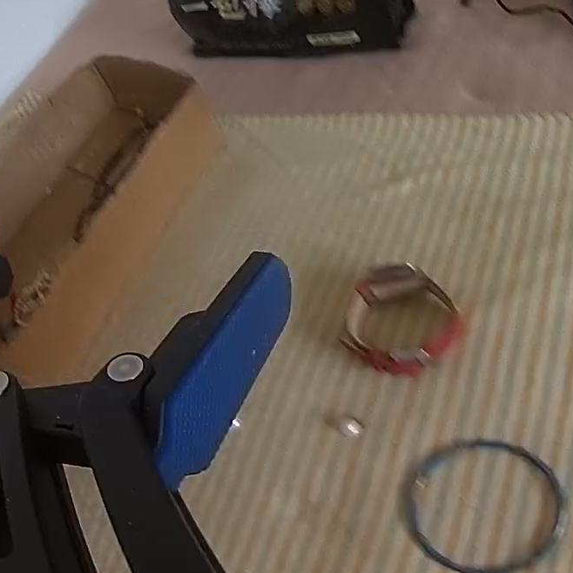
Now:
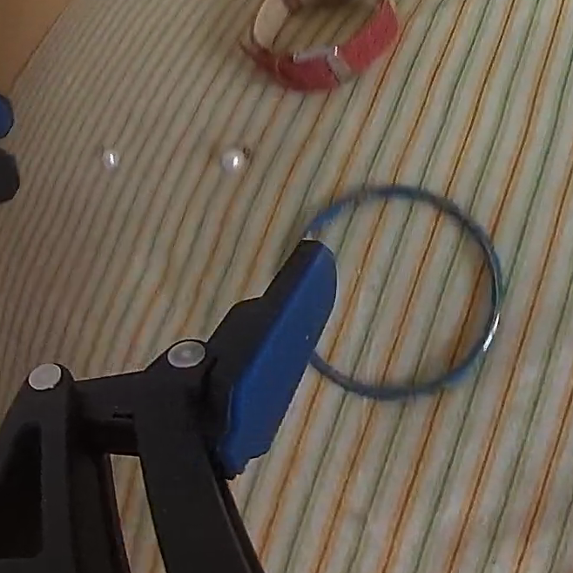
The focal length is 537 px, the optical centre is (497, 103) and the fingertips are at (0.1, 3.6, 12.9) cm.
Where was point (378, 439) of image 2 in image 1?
out of view
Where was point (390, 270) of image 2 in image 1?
[485, 496]
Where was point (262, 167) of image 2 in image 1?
[375, 432]
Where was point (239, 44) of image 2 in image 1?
[335, 336]
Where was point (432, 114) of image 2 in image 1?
[498, 387]
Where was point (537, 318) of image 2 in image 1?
out of view
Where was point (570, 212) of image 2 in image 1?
out of view
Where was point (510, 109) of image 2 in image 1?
[554, 377]
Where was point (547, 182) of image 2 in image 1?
out of view
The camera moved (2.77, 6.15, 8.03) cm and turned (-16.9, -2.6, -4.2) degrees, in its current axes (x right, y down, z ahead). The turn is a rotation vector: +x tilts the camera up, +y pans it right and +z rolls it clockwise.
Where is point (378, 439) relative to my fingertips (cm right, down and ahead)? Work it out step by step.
In image 1: out of view, so can't triangulate
Depth by eye ≈ 13.5 cm
Right of the camera ≈ -3.6 cm
Down from the camera ≈ 10.0 cm
Offset = (right, down, depth) - fingertips = (-3.6, 10.0, 13.5) - (0.1, 3.6, 12.9) = (-3.7, 6.4, 0.6) cm
Between the fingers? no
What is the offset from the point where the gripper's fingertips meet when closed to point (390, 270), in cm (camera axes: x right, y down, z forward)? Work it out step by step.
In image 1: (485, 496)
Lens distortion: large, but it has little effect on this depth
With the camera's turn undone = (485, 496) rotated by (16.9, 2.6, 4.2) degrees = (490, 290)
Disparity in x = 490 - 390 = 100 px
Pixels from centre = 490 - 497 = -7 px
Depth = (focal length · move right - pixels from centre · move ahead) / disparity = (537 · 2.77 - (-7) · 8.03) / 100 = (1487.49 - (-56.21)) / 100 = 1543.7 / 100 = 15.4 cm
Right of the camera ≈ -3.2 cm
Down from the camera ≈ 5.1 cm
Offset = (right, down, depth) - fingertips = (-3.2, 5.1, 15.4) - (0.1, 3.6, 12.9) = (-3.3, 1.5, 2.5) cm
Between the fingers? no
